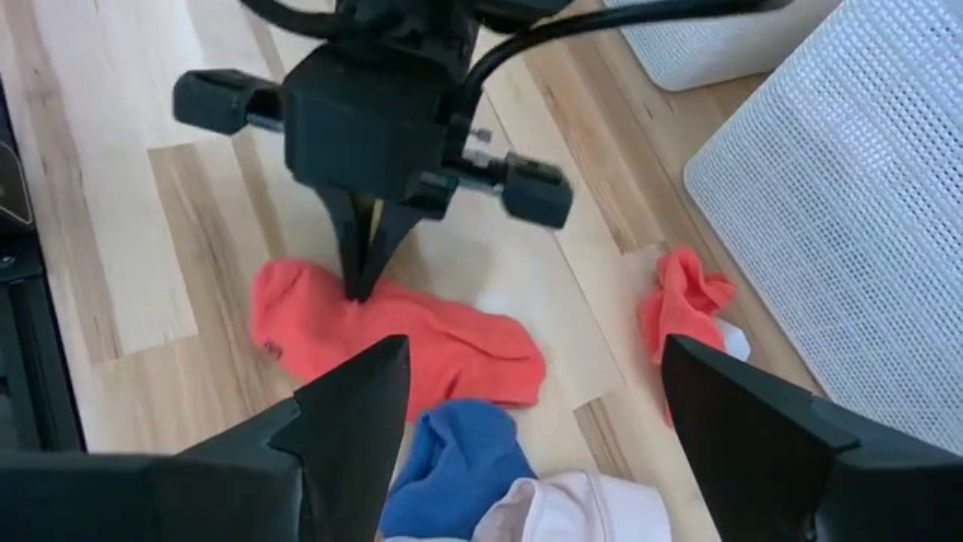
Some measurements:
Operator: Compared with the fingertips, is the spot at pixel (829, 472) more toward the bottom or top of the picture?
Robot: bottom
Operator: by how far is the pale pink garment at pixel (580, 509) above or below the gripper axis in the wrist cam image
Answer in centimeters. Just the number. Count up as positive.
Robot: -15.4
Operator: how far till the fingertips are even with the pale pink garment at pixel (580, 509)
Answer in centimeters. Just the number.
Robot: 10.3
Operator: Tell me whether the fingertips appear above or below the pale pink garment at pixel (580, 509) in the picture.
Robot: above
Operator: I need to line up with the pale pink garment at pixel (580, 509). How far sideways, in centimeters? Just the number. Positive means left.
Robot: -3.8
